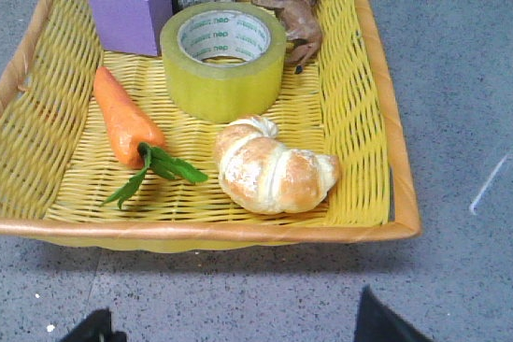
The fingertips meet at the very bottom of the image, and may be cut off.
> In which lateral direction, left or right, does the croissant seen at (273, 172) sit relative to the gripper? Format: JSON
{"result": "right"}
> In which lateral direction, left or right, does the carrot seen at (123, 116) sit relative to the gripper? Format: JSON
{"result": "left"}
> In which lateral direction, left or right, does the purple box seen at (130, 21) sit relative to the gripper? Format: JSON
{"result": "left"}
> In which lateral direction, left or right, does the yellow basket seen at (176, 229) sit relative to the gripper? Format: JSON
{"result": "left"}
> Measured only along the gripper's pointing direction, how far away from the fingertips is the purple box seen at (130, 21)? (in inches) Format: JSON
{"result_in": 14.6}
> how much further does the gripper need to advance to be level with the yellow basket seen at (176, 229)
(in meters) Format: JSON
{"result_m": 0.148}
